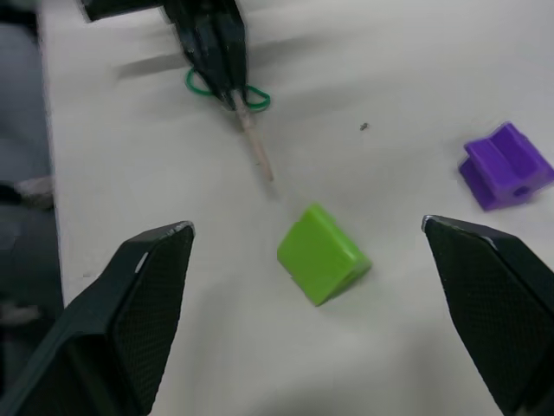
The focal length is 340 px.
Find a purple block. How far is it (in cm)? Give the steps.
Pixel: (505, 169)
Edges: (487, 137), (525, 201)
Size in pixels = sqrt((525 - 487)^2 + (201 - 137)^2) = 74 px
True size: about 3.5 cm
Distance = focal length * true size / size in pixels = 340 * 3.5 / 74 = 16.1 cm
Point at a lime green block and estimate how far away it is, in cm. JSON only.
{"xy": [322, 259], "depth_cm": 13.0}
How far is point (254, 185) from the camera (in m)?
0.17
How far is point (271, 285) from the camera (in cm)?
14.5
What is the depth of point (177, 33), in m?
0.18
